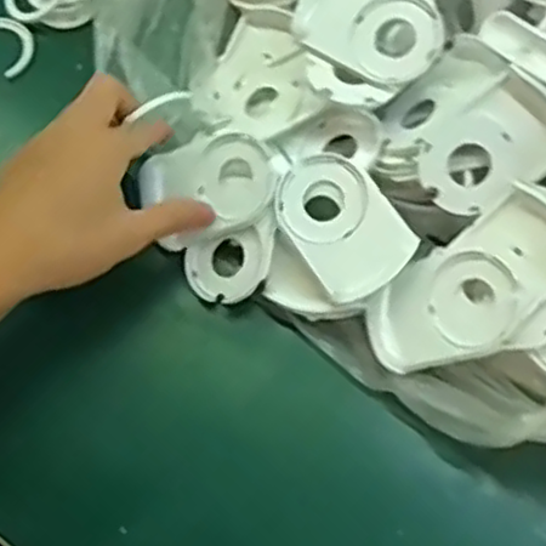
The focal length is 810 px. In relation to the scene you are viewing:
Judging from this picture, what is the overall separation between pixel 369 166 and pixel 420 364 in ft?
0.381

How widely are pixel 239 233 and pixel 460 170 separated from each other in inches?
5.13

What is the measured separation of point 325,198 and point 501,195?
97 millimetres

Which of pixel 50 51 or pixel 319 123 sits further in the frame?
pixel 50 51

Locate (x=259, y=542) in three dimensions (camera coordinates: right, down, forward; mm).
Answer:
(-7, 145, 450)

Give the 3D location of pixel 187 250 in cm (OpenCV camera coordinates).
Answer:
(-5.1, -1.4, 49.0)

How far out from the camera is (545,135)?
431 millimetres

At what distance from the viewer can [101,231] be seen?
0.424m

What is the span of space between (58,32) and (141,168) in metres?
0.144

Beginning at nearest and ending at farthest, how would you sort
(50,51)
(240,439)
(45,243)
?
(45,243)
(240,439)
(50,51)

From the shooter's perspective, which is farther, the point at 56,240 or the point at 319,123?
the point at 319,123

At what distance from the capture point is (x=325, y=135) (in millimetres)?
495

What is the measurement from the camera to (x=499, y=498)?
1.479 ft

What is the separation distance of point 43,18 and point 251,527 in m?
0.362

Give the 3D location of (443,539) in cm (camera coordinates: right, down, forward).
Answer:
(9.2, 14.3, 44.8)

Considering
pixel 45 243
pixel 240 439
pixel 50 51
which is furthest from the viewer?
pixel 50 51

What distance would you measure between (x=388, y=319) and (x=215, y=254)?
0.366 feet

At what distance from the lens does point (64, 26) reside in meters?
0.556

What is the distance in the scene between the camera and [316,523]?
454mm

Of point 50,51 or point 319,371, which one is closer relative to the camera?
point 319,371

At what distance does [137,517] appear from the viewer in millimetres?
438

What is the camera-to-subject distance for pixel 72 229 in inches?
16.34

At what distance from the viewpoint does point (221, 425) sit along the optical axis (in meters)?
0.454
